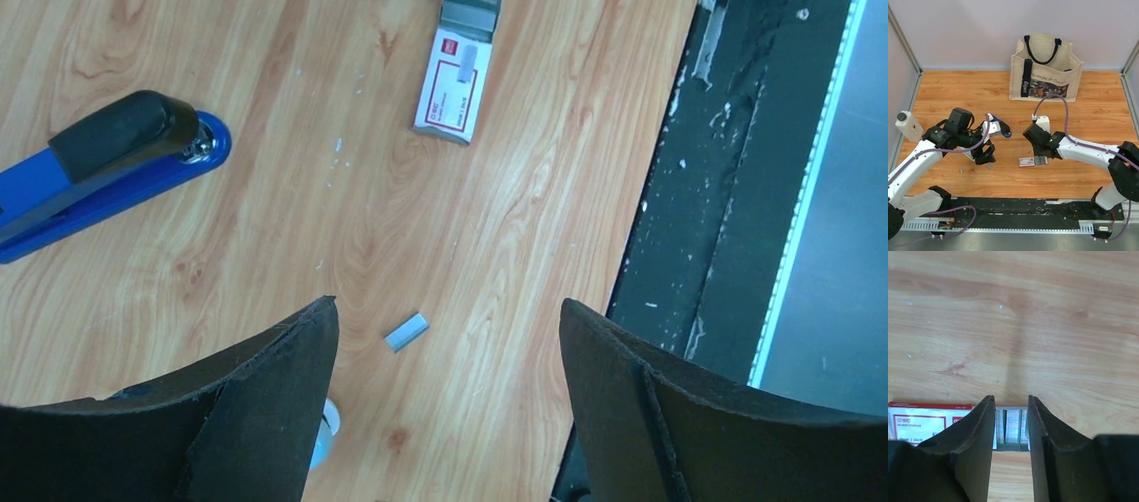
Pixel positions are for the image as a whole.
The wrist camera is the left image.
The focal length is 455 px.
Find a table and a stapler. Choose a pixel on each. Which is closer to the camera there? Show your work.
Table: pixel (504, 210), depth: about 31.2 cm
Stapler: pixel (105, 182), depth: about 24.3 cm
Comparison: 24.3 < 31.2
Answer: stapler
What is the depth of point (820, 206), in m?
0.343
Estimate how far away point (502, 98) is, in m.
0.313
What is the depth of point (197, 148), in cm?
27.2
